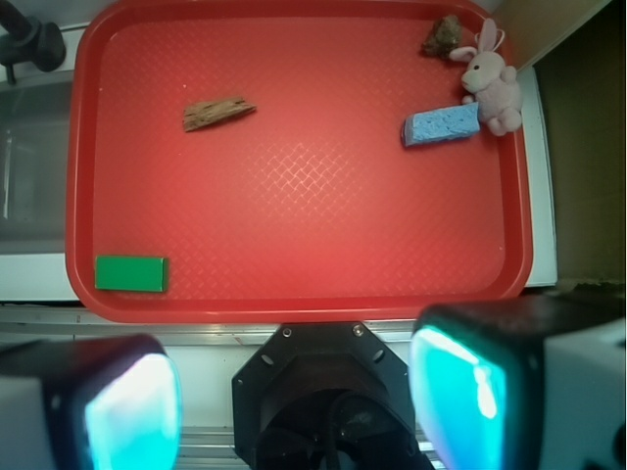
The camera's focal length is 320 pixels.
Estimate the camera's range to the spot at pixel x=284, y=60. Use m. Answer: 0.309 m.
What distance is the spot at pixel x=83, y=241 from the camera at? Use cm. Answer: 28.7 cm.
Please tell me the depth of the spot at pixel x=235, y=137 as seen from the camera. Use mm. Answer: 305 mm.
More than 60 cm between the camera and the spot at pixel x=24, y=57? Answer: No.
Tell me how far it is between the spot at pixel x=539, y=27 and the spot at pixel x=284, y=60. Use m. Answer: 0.236 m.
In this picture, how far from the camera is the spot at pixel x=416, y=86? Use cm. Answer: 31.0 cm.
